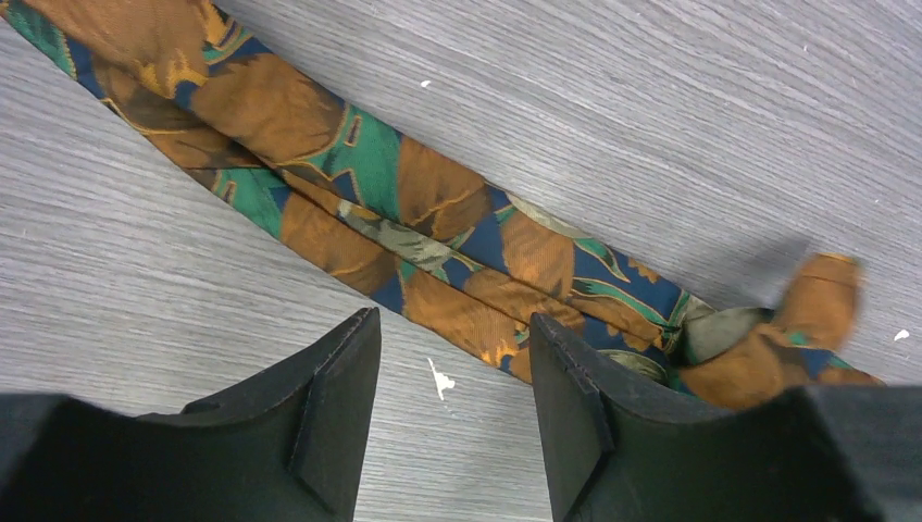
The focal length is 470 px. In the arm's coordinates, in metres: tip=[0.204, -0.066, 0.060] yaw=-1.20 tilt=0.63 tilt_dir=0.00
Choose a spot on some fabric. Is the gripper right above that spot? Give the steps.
Fabric: at (385, 212)
Where the gripper would land: (425, 275)
Error right in the picture ≈ -0.014 m
Error up in the picture ≈ 0.027 m
Picture right, in the arm's axes = (cos(yaw), sin(yaw)) = (cos(-1.20), sin(-1.20)) = (0.362, -0.932)
Picture up, in the arm's axes = (-sin(yaw), cos(yaw)) = (0.932, 0.362)
Move = error right × picture right + error up × picture up = -0.014 × (0.362, -0.932) + 0.027 × (0.932, 0.362) = (0.020, 0.023) m
New position = tip + move = (0.204, -0.066) + (0.020, 0.023) = (0.224, -0.043) m
Length of the move = √(0.020² + 0.023²) = 0.030 m
Lined up (within 0.02 m)? 0.030 ≥ 0.02, so no
